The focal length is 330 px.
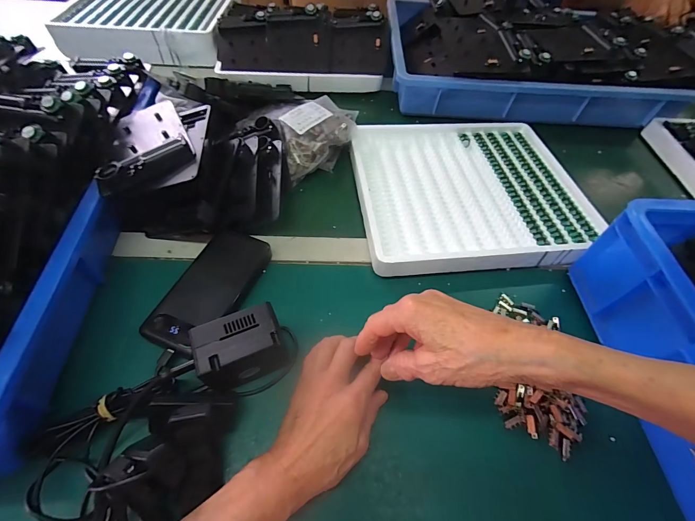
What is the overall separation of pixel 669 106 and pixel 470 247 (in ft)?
1.92

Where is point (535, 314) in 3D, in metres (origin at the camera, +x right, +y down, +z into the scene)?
(0.225, 0.064, 0.391)

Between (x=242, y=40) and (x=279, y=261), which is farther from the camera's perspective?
(x=242, y=40)

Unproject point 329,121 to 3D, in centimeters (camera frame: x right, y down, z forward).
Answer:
(-2.7, -21.8, 51.2)

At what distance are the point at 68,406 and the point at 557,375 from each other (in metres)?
0.41

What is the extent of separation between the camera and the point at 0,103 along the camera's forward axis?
0.38 m

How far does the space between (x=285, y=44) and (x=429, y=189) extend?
431mm

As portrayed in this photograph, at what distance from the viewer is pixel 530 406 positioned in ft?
1.06

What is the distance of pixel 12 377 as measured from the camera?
247mm

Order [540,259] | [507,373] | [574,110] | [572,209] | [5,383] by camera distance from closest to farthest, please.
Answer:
[507,373] → [5,383] → [540,259] → [572,209] → [574,110]

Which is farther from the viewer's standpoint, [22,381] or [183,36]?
[183,36]

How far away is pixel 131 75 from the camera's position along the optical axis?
0.50m

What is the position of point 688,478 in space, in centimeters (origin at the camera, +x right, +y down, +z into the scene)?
(29.7, 19.0, 28.5)

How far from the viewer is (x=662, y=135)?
2.014 ft

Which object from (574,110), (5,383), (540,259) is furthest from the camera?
(574,110)

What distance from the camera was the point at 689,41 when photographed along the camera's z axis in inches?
32.07

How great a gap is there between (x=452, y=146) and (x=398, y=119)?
149 mm

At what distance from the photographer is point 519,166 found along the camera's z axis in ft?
1.72

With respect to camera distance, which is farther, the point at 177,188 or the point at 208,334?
the point at 177,188

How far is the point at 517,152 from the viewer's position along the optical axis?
1.797 ft

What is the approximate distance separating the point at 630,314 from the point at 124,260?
0.57 meters

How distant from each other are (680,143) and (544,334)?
664mm

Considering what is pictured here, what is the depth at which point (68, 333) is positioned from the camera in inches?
12.78
